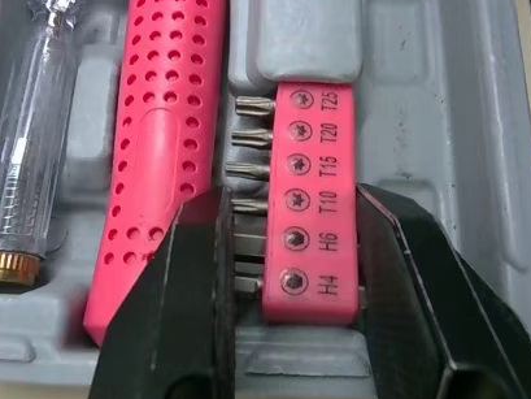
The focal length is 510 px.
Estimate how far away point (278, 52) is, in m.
0.10
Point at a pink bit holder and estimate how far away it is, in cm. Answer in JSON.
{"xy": [310, 205], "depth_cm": 9.5}
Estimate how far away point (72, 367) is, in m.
0.08
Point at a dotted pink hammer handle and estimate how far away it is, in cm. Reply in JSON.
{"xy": [159, 125], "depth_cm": 9.8}
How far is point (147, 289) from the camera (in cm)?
6.6
